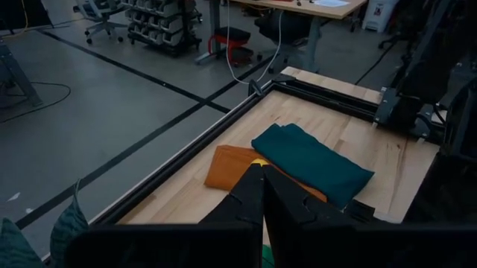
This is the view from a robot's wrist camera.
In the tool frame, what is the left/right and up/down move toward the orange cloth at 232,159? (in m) Go 0.027 m left and 0.171 m down.
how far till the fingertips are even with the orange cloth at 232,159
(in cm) Still 37.7 cm.
